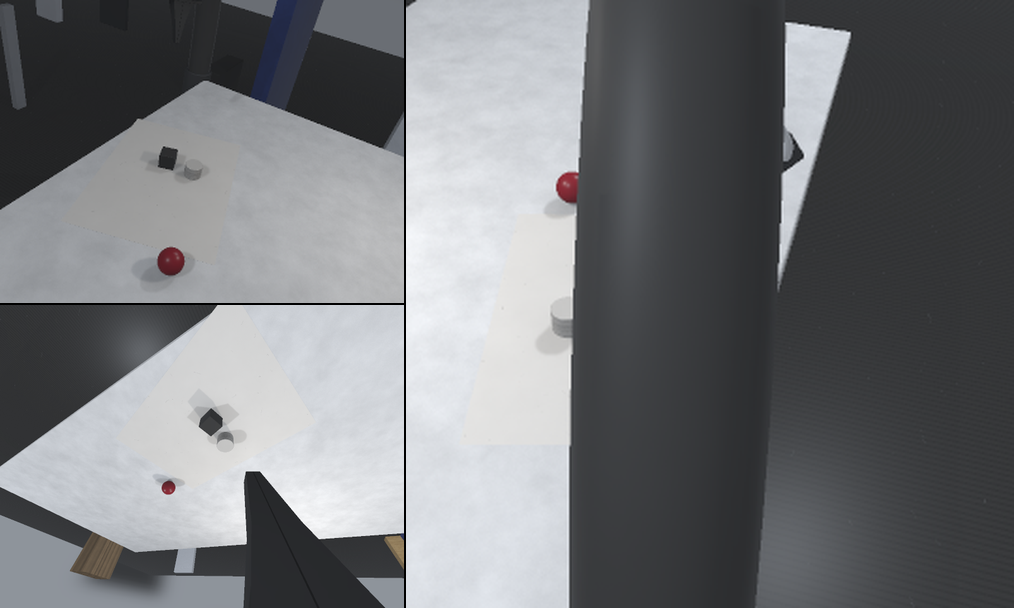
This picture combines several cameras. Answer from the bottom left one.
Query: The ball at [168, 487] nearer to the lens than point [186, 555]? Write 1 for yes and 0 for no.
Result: 1
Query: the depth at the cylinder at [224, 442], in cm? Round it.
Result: 35 cm
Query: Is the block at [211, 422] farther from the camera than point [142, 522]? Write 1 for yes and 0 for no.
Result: 0
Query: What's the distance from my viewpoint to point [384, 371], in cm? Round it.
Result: 26 cm
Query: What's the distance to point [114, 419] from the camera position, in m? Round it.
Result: 0.38 m
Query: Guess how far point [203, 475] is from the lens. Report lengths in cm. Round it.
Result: 48 cm
